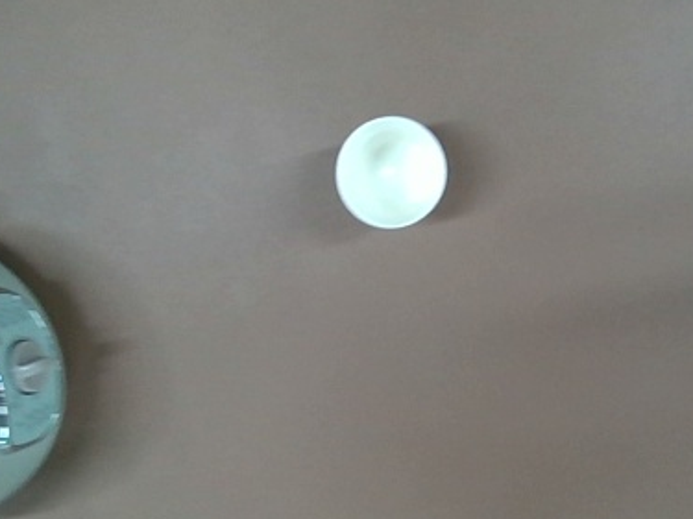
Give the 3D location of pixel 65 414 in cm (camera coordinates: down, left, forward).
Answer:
(13.5, 24.1, 64.0)

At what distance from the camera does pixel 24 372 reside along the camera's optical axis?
0.546m

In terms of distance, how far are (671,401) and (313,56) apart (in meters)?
0.417

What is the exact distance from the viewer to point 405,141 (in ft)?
1.650

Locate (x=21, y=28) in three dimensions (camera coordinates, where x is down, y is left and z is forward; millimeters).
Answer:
(-183, 257, 609)

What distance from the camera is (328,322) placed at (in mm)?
608

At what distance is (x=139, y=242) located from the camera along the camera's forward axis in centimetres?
61.8

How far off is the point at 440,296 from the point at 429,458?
143 mm

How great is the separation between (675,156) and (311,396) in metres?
0.364

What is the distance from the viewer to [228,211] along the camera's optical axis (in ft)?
1.993

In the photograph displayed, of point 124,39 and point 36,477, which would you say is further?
point 36,477

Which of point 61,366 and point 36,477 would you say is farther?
point 36,477

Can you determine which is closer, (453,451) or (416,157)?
(416,157)

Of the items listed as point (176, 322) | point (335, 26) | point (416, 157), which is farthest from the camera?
point (176, 322)

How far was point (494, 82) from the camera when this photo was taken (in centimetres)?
57.5

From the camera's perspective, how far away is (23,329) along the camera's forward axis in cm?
56.2

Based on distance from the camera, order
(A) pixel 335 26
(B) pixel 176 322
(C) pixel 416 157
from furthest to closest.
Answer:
1. (B) pixel 176 322
2. (A) pixel 335 26
3. (C) pixel 416 157

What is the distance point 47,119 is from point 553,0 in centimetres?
41.9

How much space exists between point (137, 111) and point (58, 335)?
0.659 ft

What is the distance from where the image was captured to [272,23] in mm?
588

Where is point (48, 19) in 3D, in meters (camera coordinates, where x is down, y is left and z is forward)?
(-0.190, 0.234, 0.606)

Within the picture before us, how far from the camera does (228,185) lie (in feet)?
1.986

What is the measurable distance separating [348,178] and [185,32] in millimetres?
199
